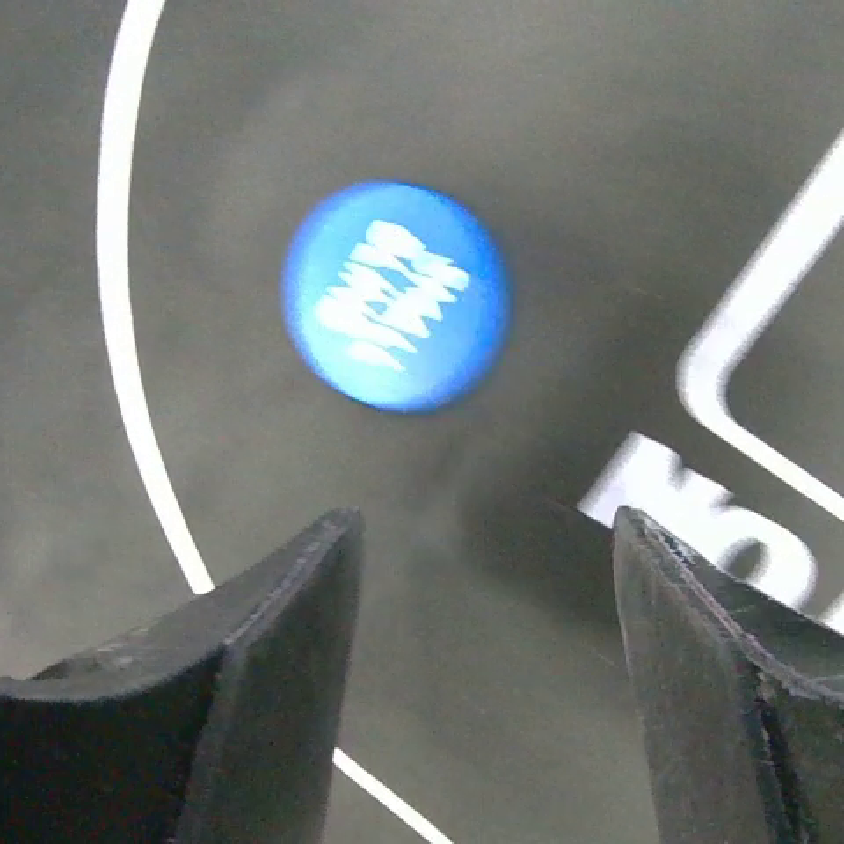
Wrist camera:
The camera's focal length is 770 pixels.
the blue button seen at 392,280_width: 2.0 in.
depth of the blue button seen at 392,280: 6.5 in.
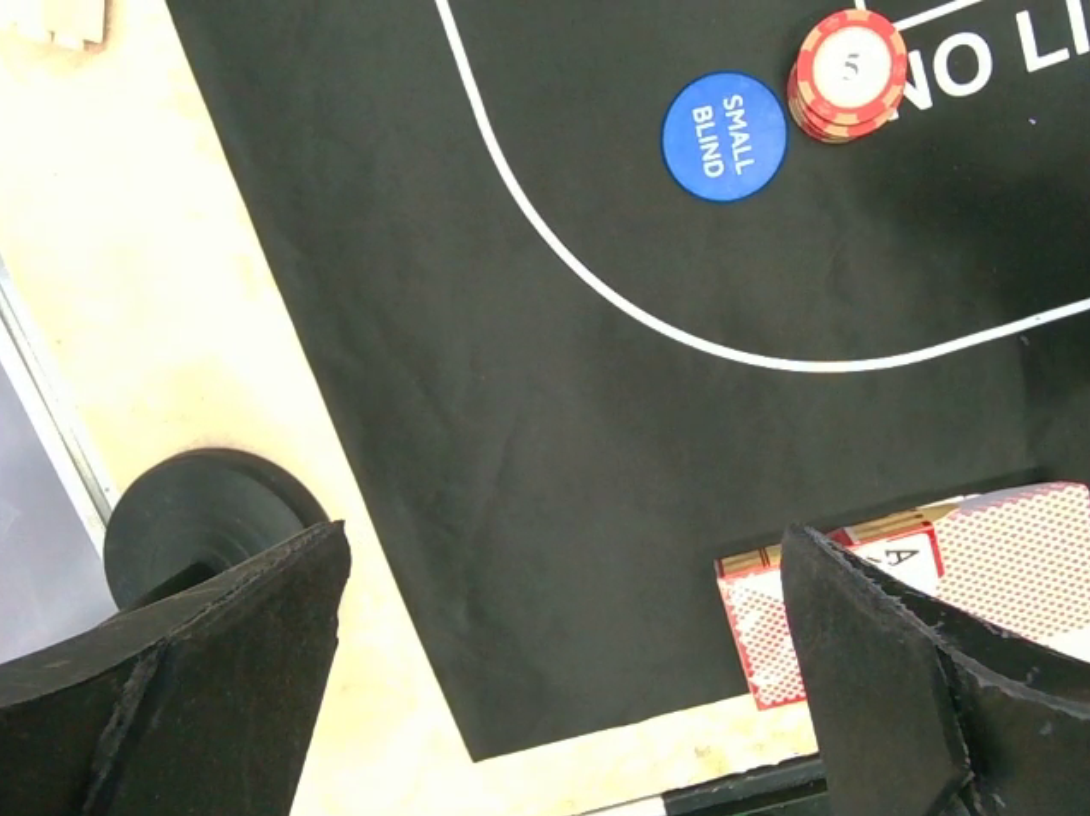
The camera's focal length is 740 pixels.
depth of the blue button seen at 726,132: 11.3 in.
